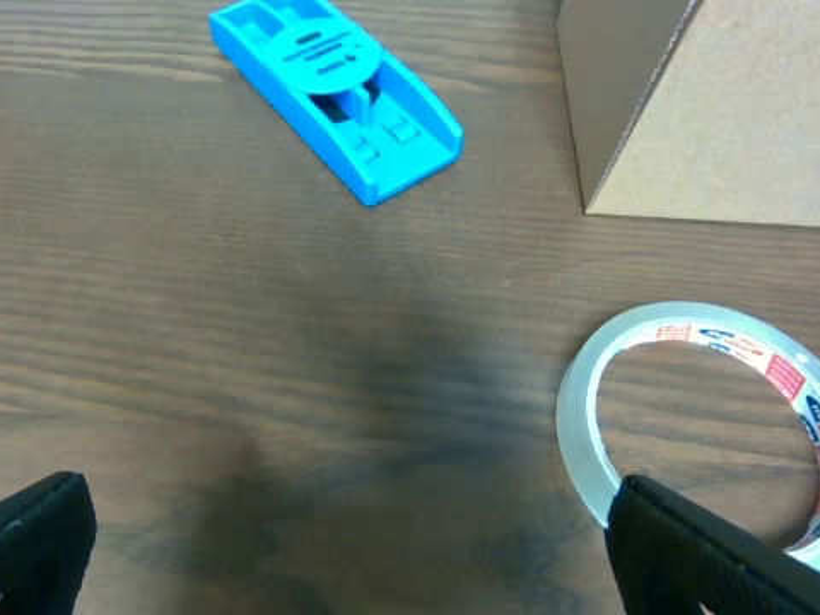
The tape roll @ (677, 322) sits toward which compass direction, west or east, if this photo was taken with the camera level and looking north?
east
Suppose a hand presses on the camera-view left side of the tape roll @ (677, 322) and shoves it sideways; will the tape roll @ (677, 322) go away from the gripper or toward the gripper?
away from the gripper
